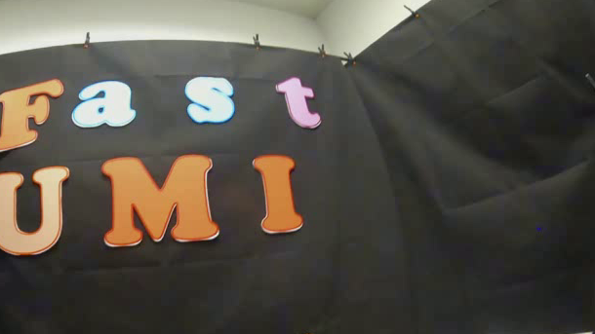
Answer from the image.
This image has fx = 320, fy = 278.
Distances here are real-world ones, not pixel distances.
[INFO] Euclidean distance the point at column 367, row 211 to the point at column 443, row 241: 0.4 meters
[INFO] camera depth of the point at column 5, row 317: 0.6 meters
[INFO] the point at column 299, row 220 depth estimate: 1.2 meters
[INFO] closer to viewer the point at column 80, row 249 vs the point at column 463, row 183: The point at column 80, row 249
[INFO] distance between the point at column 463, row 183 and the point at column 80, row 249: 1.5 meters
